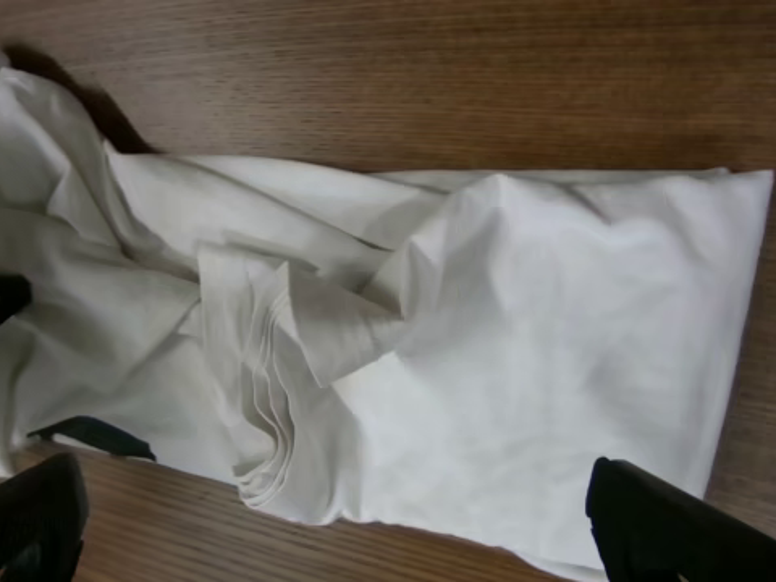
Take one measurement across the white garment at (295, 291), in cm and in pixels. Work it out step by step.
True size ≈ 15.9 cm
Endpoints: (258, 507), (317, 167)
Size in the image = √((317 - 258)² + (507 - 167)²) = 345 px
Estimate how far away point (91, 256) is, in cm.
27.1
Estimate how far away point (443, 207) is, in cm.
20.5
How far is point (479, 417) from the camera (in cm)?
22.3
